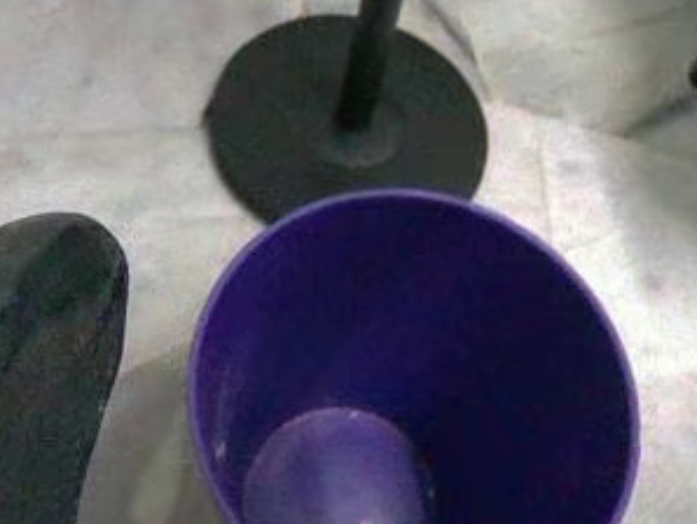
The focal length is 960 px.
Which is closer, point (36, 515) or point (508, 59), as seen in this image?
point (36, 515)

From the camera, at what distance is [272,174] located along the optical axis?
926mm

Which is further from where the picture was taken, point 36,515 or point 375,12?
point 375,12

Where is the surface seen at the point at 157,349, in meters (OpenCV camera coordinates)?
(-0.168, 0.077, 0.858)

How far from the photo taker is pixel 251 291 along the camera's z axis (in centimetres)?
61.5

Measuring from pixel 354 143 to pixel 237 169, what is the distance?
12.0cm

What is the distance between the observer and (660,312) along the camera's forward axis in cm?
95.6

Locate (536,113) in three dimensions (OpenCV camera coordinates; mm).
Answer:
(206, -162, 1033)

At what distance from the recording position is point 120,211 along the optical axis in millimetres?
904

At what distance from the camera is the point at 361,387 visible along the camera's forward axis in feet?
2.70

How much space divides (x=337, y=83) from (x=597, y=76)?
0.31m

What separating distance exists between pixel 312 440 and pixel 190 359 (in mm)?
319

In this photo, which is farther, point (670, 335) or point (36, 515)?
point (670, 335)

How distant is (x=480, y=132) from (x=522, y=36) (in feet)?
0.55

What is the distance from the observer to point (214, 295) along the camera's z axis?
22.17 inches

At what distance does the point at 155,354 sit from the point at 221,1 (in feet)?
1.32

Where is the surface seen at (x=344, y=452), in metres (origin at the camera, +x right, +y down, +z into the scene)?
(-0.002, 0.164, 0.837)

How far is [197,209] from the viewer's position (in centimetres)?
91.7

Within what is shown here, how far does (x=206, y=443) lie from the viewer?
0.56 m

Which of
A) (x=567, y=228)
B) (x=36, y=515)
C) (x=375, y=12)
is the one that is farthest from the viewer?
(x=567, y=228)

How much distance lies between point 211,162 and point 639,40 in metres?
0.53

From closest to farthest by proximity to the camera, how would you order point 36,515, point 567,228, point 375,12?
1. point 36,515
2. point 375,12
3. point 567,228

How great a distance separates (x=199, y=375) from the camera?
21.69 inches
